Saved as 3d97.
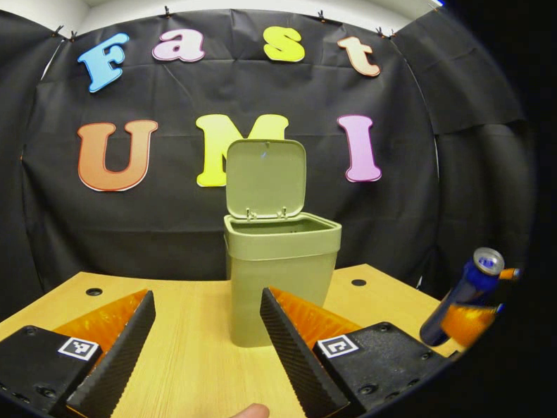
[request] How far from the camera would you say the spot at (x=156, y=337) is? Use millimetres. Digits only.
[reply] 367
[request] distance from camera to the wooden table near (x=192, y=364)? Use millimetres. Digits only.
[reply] 313
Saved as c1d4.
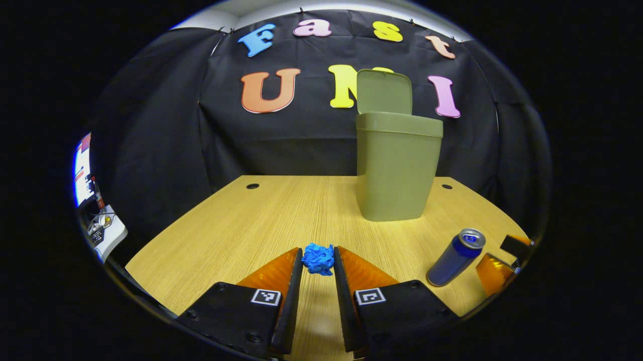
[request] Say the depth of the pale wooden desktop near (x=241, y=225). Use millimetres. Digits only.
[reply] 362
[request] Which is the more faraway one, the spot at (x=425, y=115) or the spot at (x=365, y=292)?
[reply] spot at (x=425, y=115)
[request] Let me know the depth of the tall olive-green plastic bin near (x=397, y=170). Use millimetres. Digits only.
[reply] 325
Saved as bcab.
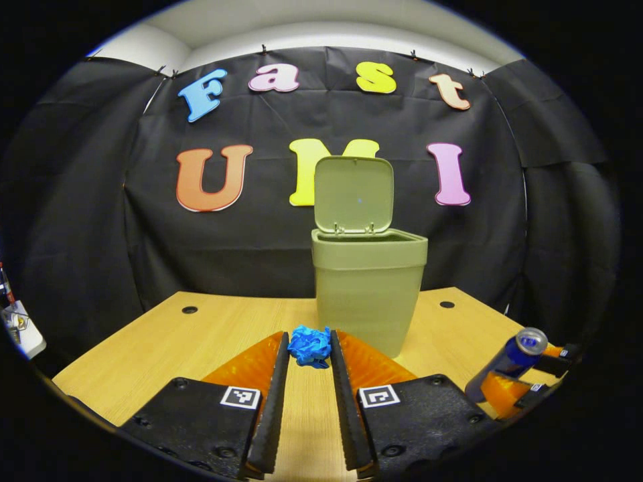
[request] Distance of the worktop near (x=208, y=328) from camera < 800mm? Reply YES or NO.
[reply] YES
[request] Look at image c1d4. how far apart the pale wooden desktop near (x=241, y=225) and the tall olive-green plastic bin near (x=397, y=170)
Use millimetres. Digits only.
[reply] 404
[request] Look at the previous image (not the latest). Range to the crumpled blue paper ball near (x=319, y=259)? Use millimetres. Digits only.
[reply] 119
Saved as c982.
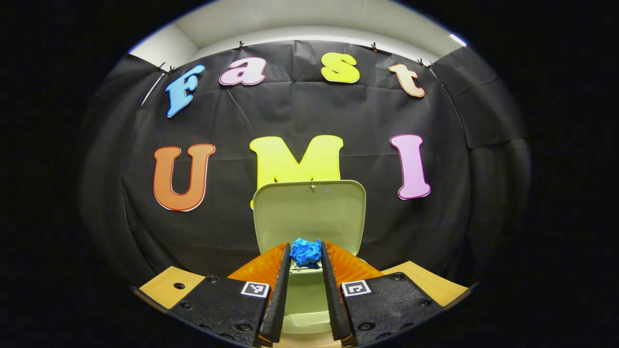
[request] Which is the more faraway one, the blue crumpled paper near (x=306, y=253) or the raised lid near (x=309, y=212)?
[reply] raised lid
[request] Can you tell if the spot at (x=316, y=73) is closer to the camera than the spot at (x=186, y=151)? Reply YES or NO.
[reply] NO
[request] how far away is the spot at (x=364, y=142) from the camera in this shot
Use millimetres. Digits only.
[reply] 565
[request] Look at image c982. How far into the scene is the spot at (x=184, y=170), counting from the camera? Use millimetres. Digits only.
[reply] 471
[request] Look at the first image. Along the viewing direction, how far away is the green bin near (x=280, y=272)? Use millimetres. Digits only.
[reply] 364
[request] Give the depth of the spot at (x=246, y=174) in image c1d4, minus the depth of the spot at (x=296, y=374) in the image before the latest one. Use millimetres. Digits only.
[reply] 466
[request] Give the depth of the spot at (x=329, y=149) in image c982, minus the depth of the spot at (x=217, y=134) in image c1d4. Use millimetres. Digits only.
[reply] -126
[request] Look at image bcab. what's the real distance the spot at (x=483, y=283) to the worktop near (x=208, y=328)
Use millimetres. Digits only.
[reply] 1087
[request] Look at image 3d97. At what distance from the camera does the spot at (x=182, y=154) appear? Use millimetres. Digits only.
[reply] 737
